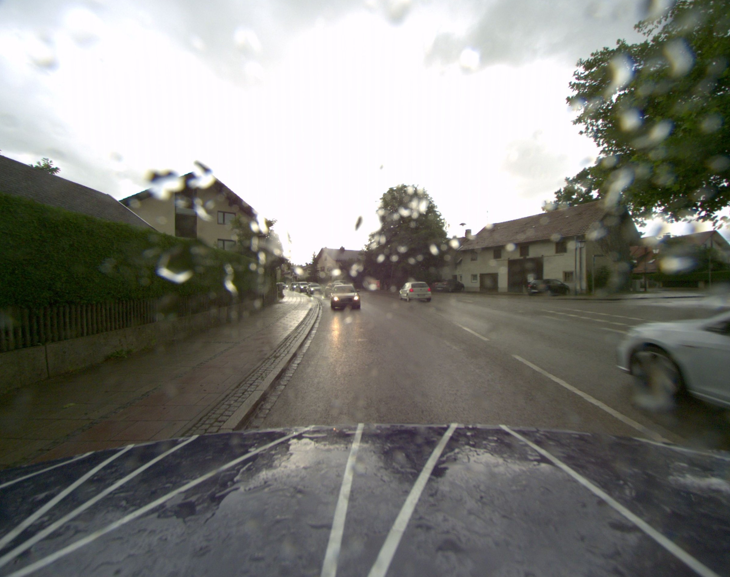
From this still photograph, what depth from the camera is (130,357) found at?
547 cm

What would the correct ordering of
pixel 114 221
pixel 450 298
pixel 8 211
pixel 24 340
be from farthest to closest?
pixel 450 298 > pixel 114 221 > pixel 24 340 > pixel 8 211

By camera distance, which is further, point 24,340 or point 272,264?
point 272,264

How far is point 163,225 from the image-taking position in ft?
81.0

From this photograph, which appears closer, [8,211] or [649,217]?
[8,211]

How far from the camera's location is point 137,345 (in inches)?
224

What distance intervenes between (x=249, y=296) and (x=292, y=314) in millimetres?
2228

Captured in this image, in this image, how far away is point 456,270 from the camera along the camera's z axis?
3657cm

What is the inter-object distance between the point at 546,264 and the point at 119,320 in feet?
103

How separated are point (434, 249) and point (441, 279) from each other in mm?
4008

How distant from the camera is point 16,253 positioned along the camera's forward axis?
3.59 meters

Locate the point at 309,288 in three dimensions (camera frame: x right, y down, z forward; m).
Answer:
(-7.84, -0.03, 39.18)

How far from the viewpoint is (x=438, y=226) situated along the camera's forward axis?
37.8 metres

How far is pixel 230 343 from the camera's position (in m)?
7.03

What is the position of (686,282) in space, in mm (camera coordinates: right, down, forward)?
(40793, -800, 35453)

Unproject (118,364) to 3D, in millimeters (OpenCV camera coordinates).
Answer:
(-4600, 1421, 5112)

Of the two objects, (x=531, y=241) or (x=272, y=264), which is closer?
(x=272, y=264)

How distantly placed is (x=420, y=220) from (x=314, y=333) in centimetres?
2886

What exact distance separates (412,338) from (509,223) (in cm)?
3305

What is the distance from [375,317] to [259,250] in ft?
26.9

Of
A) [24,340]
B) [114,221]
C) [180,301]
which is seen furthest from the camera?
[114,221]

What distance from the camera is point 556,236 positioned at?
25903 millimetres

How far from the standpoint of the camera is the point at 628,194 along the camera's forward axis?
1014cm
